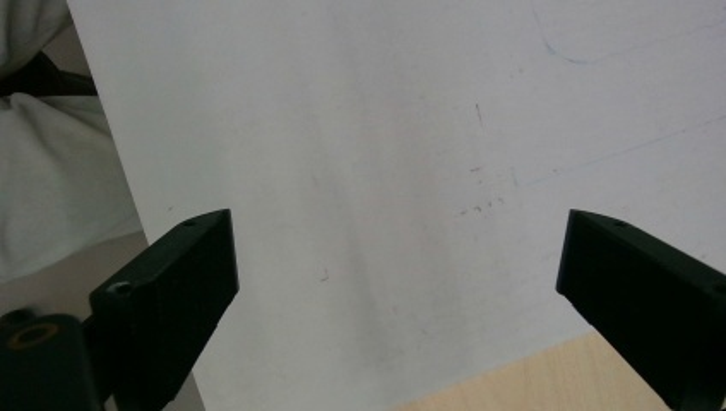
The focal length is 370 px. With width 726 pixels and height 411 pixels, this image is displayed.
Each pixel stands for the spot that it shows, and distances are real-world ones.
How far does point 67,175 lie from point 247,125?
0.229m

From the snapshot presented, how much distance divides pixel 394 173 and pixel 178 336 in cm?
19.6

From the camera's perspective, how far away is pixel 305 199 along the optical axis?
9.74 inches

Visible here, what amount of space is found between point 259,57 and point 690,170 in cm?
33.0

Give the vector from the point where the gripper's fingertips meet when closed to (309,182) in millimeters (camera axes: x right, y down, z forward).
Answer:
(-44, -21, 135)

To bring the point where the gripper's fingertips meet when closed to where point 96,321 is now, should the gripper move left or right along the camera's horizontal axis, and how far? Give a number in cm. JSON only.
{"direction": "left", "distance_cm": 5.3}

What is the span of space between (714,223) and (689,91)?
4.09 inches

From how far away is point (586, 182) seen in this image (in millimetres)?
273

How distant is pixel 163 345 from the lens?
6.9 cm

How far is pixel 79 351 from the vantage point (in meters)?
0.053

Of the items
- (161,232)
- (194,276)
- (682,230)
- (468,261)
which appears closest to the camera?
(194,276)

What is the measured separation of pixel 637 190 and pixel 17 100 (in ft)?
1.842

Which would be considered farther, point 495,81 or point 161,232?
point 495,81

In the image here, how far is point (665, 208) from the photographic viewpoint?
11.10 inches

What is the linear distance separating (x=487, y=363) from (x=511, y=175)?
13.6cm

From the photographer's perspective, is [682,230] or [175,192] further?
[682,230]

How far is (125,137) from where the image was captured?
23.3 cm

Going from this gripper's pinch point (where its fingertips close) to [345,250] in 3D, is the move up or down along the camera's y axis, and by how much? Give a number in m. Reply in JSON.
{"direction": "down", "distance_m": 0.024}

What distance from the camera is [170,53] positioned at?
0.235 m

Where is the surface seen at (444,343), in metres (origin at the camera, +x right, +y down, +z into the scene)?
(0.058, 0.098, 0.261)

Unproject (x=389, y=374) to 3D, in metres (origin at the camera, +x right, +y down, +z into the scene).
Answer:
(0.019, 0.117, 0.257)

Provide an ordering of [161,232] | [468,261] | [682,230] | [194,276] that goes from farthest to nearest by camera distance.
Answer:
1. [682,230]
2. [468,261]
3. [161,232]
4. [194,276]

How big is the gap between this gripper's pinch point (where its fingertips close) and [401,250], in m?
0.147

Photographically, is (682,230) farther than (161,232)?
Yes

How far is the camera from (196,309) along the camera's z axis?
0.260ft

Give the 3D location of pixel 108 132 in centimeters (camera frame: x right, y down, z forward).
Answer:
(-24.8, -7.0, 36.1)

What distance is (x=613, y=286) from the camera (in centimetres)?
8.1
